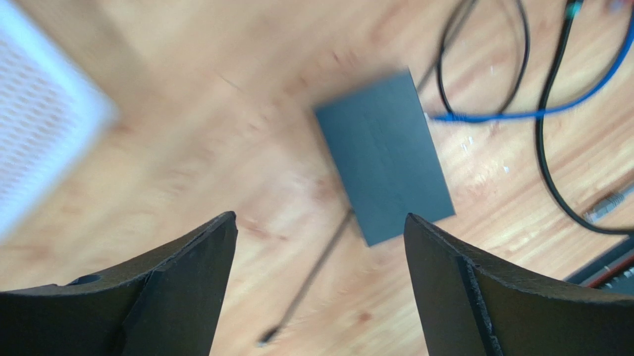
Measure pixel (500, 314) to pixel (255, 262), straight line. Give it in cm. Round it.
Approx. 33 centimetres.
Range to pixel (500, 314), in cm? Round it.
Approx. 7 centimetres.
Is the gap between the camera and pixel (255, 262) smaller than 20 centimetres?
No.
